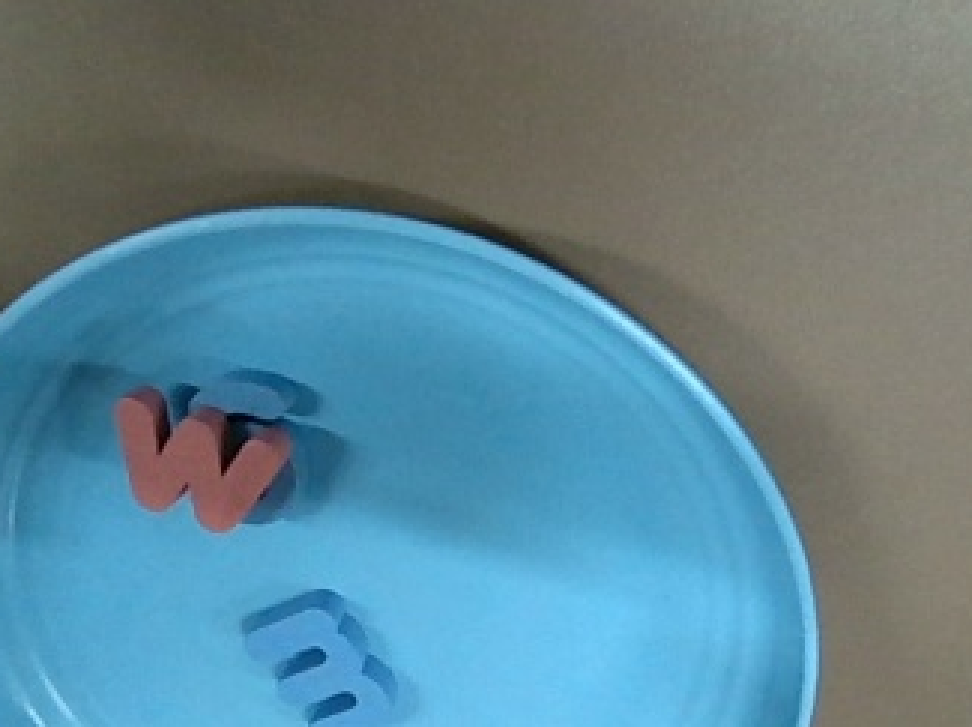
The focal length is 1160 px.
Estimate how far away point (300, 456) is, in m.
0.24
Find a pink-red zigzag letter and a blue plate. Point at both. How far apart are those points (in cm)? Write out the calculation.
Pink-red zigzag letter: pixel (177, 462), depth ≈ 23.2 cm
Blue plate: pixel (551, 534), depth ≈ 24.7 cm
Offset across the image ≈ 7.7 cm
Depth offset = 24.7 - 23.2 = 1.5 cm
Straight-line distance = sqrt(offset across the image^2 + depth offset^2) = sqrt(7.7^2 + 1.5^2) = 7.8 cm
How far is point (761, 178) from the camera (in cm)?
21.3
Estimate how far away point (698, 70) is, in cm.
20.6
